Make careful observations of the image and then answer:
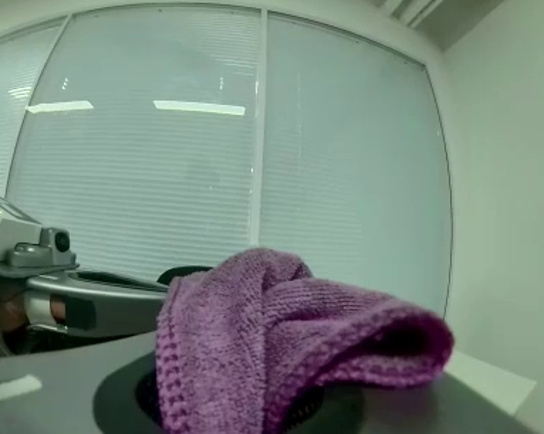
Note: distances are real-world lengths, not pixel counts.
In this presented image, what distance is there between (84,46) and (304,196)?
1.309m

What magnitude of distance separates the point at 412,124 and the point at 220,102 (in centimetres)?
100.3

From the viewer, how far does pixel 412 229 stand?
956 millimetres

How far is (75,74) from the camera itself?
62.7 centimetres

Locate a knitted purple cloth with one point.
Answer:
(272,319)

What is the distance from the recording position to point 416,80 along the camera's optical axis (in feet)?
3.622

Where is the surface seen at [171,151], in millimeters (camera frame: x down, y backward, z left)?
(-248, -717, 369)

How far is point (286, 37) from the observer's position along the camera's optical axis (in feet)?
2.942

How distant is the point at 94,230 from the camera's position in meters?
0.622

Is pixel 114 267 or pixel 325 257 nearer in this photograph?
pixel 114 267

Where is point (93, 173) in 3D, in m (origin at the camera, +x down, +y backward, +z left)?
(-0.167, -0.635, 0.671)

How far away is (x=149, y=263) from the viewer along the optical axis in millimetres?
665

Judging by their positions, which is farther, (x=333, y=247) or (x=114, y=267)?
(x=333, y=247)

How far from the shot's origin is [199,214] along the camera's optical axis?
0.722 meters

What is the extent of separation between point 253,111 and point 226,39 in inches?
16.98

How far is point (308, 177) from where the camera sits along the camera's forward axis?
84.0cm

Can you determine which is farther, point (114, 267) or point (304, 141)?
point (304, 141)

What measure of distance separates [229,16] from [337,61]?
0.599m
